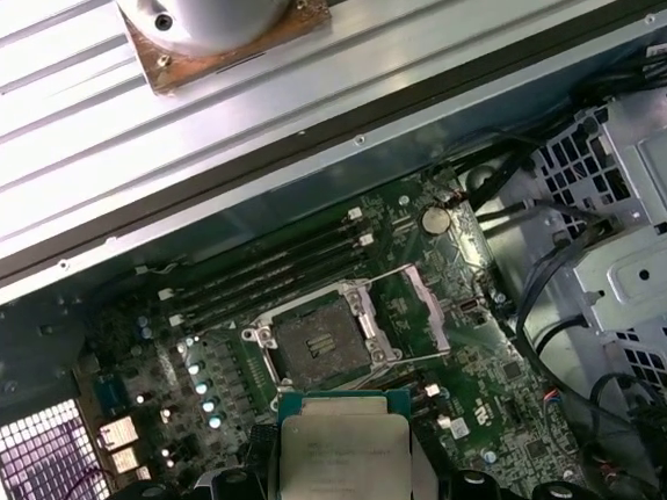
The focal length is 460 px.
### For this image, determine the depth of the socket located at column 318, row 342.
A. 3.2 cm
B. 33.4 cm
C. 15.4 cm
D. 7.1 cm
B.

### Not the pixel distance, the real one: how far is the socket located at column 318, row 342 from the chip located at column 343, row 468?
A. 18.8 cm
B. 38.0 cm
A.

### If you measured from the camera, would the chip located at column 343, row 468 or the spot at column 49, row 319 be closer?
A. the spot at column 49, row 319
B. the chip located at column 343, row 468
B.

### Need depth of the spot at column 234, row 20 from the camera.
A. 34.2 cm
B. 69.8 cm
A.

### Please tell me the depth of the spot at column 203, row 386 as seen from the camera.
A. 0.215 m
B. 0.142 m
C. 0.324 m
C.

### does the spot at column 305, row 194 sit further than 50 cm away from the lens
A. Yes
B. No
B.

